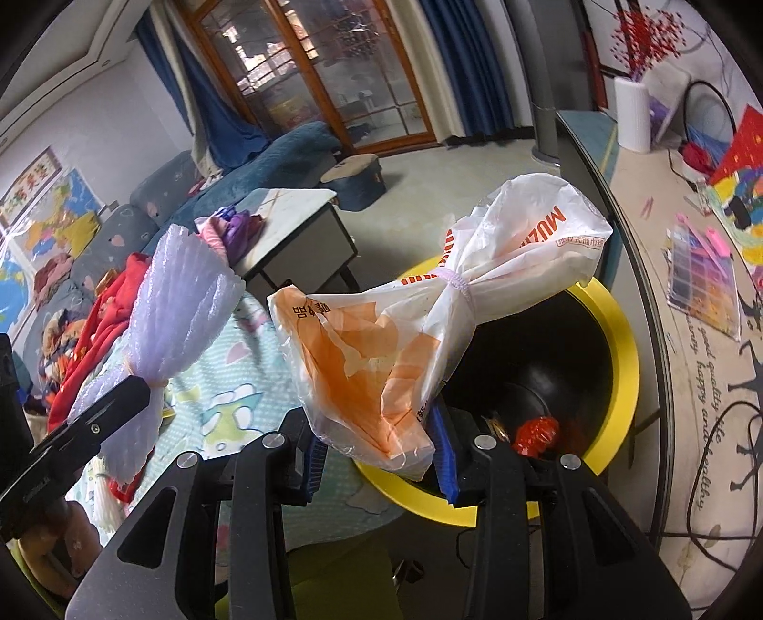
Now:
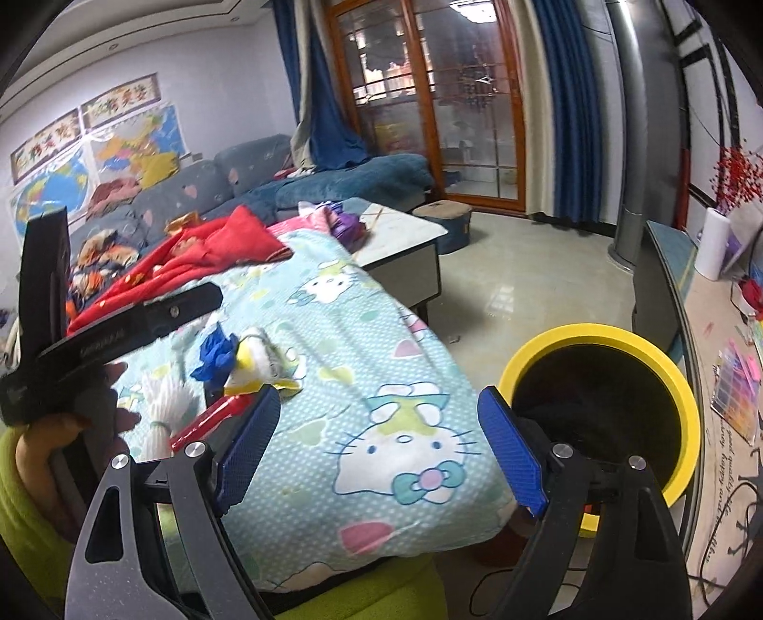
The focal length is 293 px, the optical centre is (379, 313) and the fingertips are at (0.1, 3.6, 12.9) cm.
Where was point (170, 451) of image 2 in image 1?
[112, 496]
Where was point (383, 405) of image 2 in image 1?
[211, 417]
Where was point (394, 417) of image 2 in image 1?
[217, 426]
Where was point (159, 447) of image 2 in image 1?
[104, 498]
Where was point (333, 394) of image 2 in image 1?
[187, 415]
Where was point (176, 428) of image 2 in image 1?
[113, 473]
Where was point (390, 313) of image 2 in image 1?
[231, 319]
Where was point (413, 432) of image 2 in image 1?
[226, 439]
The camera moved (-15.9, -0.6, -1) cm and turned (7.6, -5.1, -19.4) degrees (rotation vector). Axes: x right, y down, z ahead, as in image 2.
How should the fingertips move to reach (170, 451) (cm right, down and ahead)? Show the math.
Same point in image 1: (112, 496)
Lens distortion: too large to triangulate
Depth ≈ 19.1 cm
Right of the camera ≈ -18.9 cm
Down from the camera ≈ 12.5 cm
From the fingertips = (right, down, depth) - fingertips = (-18.9, 12.5, 19.1) - (0.1, 3.6, 12.9) = (-19.0, 8.9, 6.2) cm
Between the fingers? no
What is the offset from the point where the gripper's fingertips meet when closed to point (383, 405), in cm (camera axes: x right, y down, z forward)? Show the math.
Same point in image 1: (211, 417)
Lens distortion: too large to triangulate
Depth ≈ 23.1 cm
Right of the camera ≈ 0.3 cm
Down from the camera ≈ 7.5 cm
From the fingertips = (right, down, depth) - fingertips = (0.3, 7.5, 23.1) - (0.1, 3.6, 12.9) = (0.2, 3.9, 10.2) cm
Between the fingers? no
